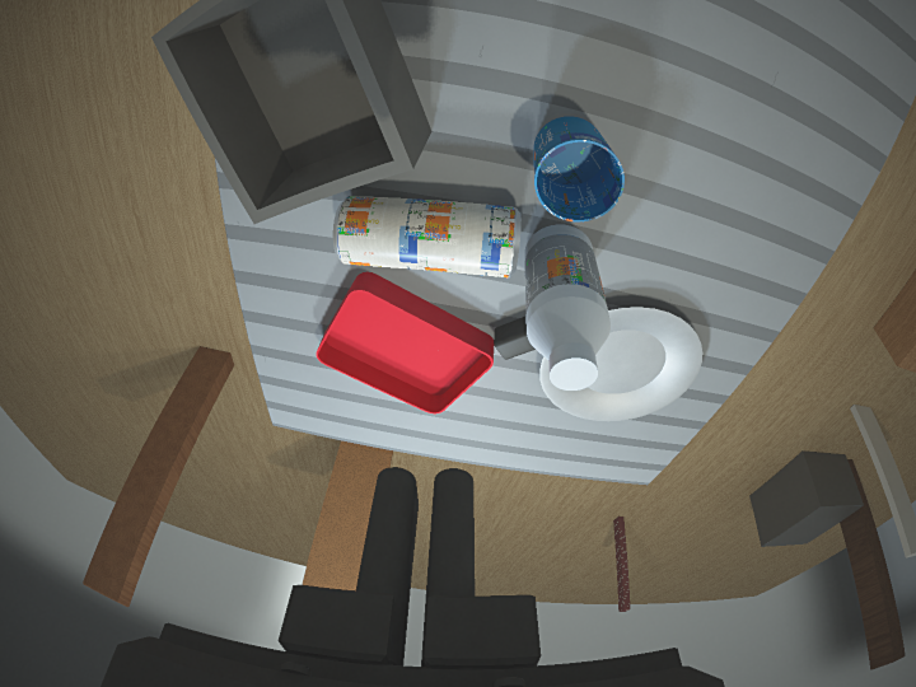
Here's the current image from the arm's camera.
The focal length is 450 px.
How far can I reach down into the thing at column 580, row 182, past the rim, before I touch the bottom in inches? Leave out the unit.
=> 2.0
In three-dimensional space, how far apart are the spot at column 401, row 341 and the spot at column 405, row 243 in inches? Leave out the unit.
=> 6.2
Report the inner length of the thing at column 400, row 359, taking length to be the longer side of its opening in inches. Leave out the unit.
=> 5.7
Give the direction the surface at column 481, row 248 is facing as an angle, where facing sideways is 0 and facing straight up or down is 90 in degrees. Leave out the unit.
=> 72
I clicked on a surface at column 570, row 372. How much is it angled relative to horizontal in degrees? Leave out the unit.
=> 0
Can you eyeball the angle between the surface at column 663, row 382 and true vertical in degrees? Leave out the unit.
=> 68
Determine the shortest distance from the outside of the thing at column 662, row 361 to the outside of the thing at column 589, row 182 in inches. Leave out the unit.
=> 4.7
